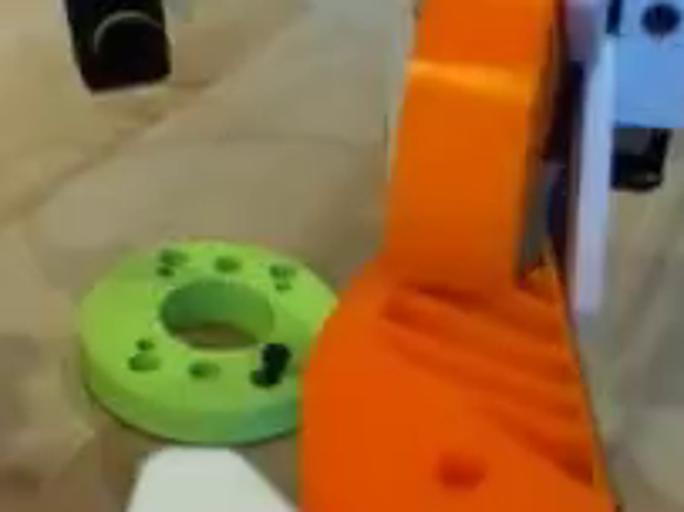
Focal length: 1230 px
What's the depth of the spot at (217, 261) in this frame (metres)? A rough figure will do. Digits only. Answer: 0.44
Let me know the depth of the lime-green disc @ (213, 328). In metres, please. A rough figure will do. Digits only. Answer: 0.44
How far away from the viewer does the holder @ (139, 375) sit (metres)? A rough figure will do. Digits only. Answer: 0.39
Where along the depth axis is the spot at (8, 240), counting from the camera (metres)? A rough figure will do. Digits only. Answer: 0.47
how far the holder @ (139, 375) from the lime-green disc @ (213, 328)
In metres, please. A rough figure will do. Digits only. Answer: 0.05
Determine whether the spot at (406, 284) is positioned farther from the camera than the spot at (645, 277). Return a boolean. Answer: false
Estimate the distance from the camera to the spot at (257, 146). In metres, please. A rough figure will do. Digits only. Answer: 0.54
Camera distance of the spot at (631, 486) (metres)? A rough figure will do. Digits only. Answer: 0.40
